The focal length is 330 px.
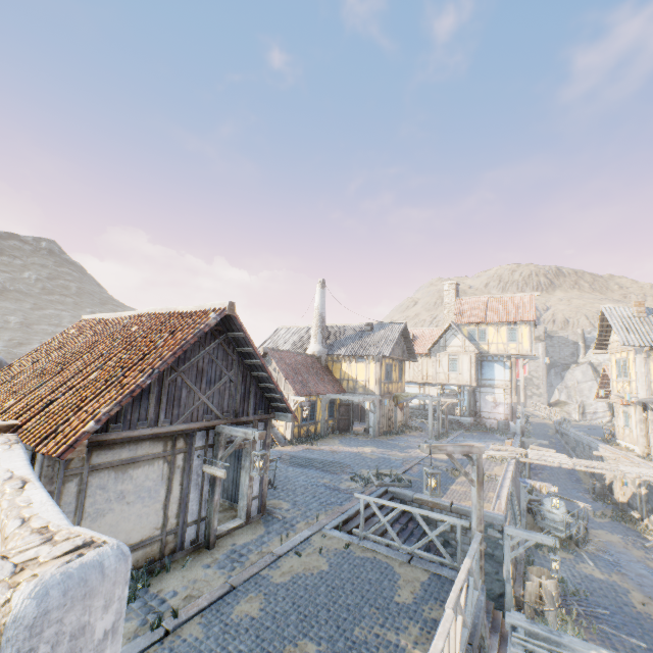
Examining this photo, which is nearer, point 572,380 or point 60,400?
point 60,400

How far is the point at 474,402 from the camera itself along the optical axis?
3105cm

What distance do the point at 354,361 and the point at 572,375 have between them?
171 feet

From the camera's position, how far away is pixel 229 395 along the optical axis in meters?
8.70

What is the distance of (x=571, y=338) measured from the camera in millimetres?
59656

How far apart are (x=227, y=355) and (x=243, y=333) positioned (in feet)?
2.82

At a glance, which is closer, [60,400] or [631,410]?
[60,400]

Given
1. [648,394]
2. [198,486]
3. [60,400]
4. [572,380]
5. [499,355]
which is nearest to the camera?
[60,400]

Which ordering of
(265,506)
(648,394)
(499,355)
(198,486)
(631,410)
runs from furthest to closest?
(499,355) → (631,410) → (648,394) → (265,506) → (198,486)

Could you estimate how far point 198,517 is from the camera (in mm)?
8094

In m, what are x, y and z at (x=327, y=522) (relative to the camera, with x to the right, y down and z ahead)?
(0.02, 5.83, 9.70)

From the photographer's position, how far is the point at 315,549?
8.33 meters

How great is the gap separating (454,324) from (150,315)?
28549mm

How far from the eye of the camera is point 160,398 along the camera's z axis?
7.11m

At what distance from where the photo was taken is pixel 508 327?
29906 millimetres

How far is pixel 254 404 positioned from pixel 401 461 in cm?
1108

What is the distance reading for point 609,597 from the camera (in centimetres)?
1225

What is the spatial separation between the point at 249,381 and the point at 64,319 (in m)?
83.1

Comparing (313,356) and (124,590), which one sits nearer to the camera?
(124,590)

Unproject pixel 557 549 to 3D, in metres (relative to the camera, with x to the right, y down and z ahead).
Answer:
(11.04, 10.65, 15.59)

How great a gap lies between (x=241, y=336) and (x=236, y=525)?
5331 mm

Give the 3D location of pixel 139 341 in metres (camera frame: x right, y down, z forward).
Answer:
(-4.56, 0.36, 7.95)

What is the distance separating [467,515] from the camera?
11.5m
